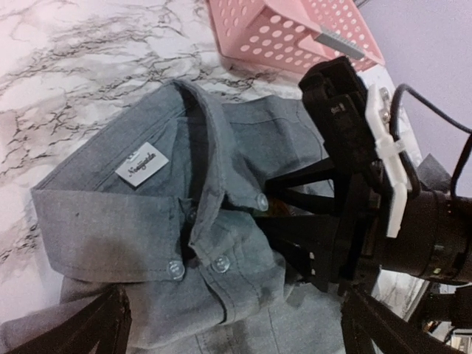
Prompt: State whether the basket seen at 287,35 appears left or right of the gripper. Tell me briefly.
Response: Right!

Prompt: how much do we shift the wrist sideways to center the fingers on the garment button seen at 222,263
Tell me briefly.
Response: From here, 0.008 m to the left.

Prompt: Please report the up or down distance, in the wrist camera image, between the gripper's pointing line and the basket seen at 287,35. Tell me briefly.
Response: Estimate: 0.117 m up.

Prompt: How far ahead of the fingertips, along the gripper's axis, is the garment button seen at 222,263? Tell me briefly.
Response: 0.048 m more.

